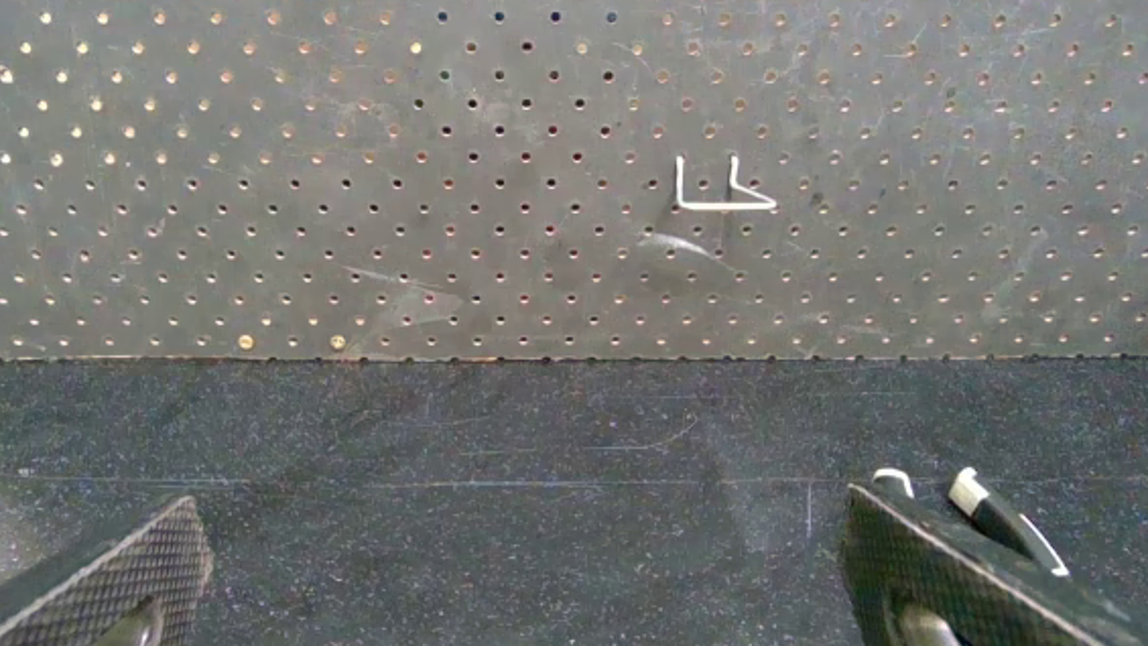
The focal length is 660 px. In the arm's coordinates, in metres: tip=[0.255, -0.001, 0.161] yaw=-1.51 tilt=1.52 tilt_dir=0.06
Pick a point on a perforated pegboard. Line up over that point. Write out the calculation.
Perforated pegboard: pixel (261, 143)
Going straight down, the gripper lands: below the image
Error right in the image ≈ -0.135 m
Error up in the image ≈ 0.242 m
Image right, in the arm's axes = (cos(yaw), sin(yaw)) = (cos(-1.51), sin(-1.51)) = (0.061, -0.998)
Image up, in the arm's axes = (-sin(yaw), cos(yaw)) = (0.998, 0.061)
Move = error right · image right + error up · image up = -0.135 · (0.061, -0.998) + 0.242 · (0.998, 0.061) = (0.233, 0.149) m
Goal = tip + move = (0.255, -0.001) + (0.233, 0.149) = (0.488, 0.148) m
Length of the move = √(0.233² + 0.149²) = 0.277 m
Lined up before moving (within 0.02 m)? 0.277 ≥ 0.02, so no
